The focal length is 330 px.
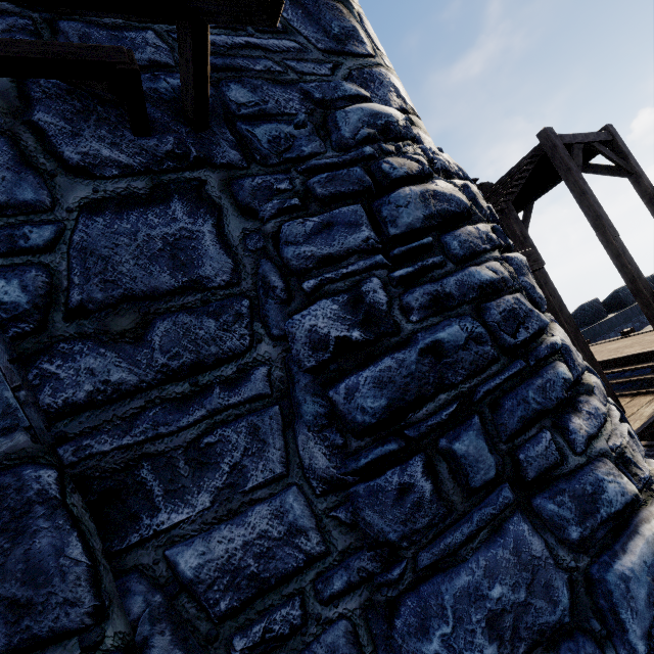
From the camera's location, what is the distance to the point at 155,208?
6.09 feet

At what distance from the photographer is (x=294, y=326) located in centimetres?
185

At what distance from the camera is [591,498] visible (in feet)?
6.15

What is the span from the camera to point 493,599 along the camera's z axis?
1.54 m

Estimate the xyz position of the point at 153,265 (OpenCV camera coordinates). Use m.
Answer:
(-0.93, -0.33, 1.75)

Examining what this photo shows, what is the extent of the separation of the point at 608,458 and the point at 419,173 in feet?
7.39

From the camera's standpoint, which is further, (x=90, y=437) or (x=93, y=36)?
(x=93, y=36)

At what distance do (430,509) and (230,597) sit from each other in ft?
3.27

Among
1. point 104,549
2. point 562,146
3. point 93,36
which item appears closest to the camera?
point 104,549

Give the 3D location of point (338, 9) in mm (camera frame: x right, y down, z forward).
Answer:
(109, -2932, 3021)

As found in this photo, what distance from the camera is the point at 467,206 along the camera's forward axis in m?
2.39

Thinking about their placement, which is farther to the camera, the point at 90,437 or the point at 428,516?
the point at 428,516

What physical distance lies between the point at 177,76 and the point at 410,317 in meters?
2.23

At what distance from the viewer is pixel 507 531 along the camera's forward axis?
1.73 m

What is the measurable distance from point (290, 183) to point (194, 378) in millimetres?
1394

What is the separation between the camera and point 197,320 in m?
1.74

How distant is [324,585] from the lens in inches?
60.7

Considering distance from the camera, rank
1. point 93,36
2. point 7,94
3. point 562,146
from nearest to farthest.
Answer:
point 7,94 → point 93,36 → point 562,146

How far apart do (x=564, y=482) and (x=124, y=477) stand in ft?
7.66

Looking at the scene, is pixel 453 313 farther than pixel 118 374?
Yes

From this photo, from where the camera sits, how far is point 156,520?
1.42 meters

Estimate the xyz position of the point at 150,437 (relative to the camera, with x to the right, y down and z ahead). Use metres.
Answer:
(-0.81, 0.51, 1.50)

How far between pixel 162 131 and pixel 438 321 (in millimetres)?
2067
